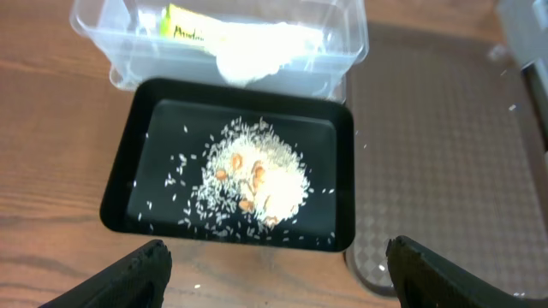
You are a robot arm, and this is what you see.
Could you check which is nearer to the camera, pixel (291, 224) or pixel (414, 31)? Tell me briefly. Of pixel (291, 224) and pixel (414, 31), the shallower in depth is pixel (291, 224).
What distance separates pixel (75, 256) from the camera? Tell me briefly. Pixel (75, 256) lies at roughly 30.0 centimeters from the camera.
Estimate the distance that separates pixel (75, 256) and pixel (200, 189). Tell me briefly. From pixel (75, 256) to pixel (200, 189) it is 14.9 centimeters.
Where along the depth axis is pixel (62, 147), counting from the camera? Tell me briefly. The camera sees pixel (62, 147) at a depth of 33.8 centimeters.
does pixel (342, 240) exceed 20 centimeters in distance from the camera yes
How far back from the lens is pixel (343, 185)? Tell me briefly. The distance from the camera to pixel (343, 185) is 35.2 centimeters.
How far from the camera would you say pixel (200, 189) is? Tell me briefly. The distance between the lens and pixel (200, 189) is 33.6 centimeters.
